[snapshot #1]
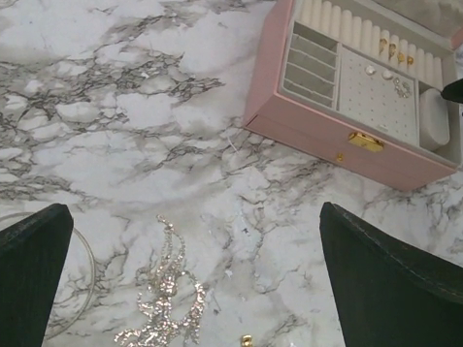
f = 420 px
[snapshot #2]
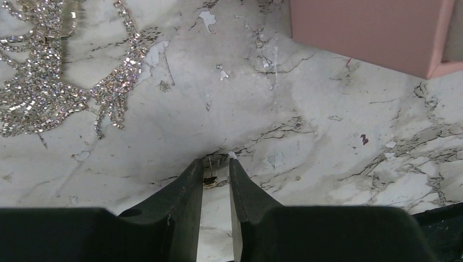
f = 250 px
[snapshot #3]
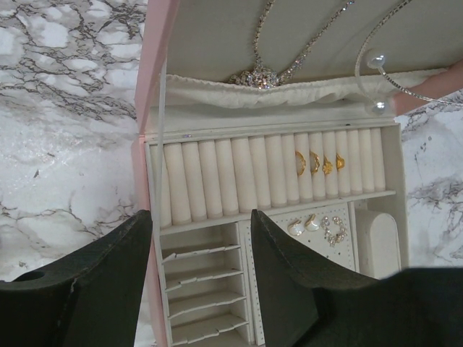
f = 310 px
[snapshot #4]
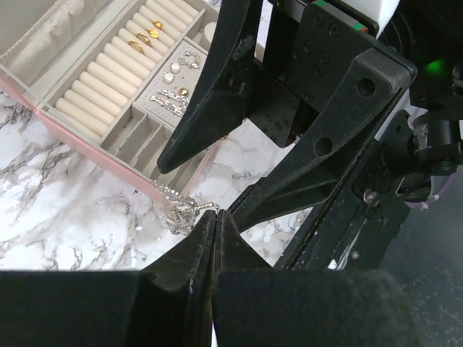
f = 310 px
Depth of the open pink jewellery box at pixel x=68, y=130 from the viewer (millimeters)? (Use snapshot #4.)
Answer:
Estimated at 314 millimeters.
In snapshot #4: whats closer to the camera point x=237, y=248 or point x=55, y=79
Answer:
Point x=237, y=248.
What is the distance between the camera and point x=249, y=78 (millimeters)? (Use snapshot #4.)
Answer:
It's roughly 197 millimeters from the lens.
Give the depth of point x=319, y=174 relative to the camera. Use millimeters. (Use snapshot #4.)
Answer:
Looks like 181 millimeters.
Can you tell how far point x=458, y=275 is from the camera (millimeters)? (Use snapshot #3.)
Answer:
Roughly 35 millimeters from the viewpoint.
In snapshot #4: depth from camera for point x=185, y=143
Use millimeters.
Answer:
Close to 197 millimeters.
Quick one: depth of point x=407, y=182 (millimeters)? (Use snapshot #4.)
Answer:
It's about 529 millimeters away.
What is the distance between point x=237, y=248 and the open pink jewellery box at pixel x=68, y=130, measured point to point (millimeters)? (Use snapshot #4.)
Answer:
They're about 283 millimeters apart.
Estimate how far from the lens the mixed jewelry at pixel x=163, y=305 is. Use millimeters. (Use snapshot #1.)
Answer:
Around 374 millimeters.
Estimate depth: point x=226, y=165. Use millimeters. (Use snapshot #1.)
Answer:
About 446 millimeters from the camera.
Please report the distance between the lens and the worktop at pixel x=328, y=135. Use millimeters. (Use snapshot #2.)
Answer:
That's 166 millimeters.
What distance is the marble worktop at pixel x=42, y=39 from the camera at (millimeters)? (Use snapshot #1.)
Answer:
Estimated at 411 millimeters.
